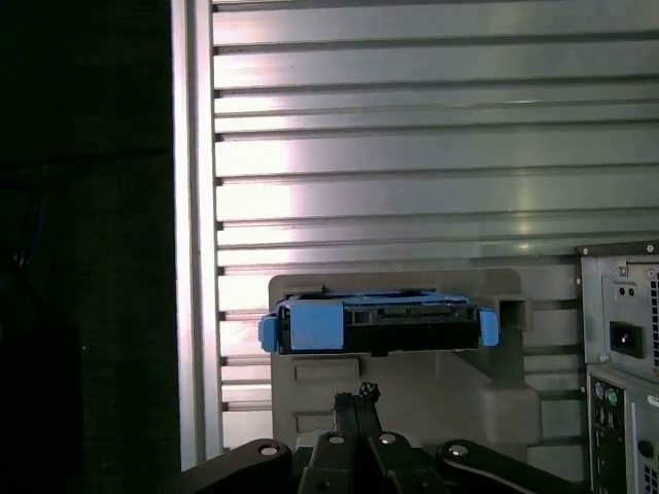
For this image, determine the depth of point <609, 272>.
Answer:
~33.2 cm
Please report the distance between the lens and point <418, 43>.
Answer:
~36.3 cm
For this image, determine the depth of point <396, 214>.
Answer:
~36.0 cm
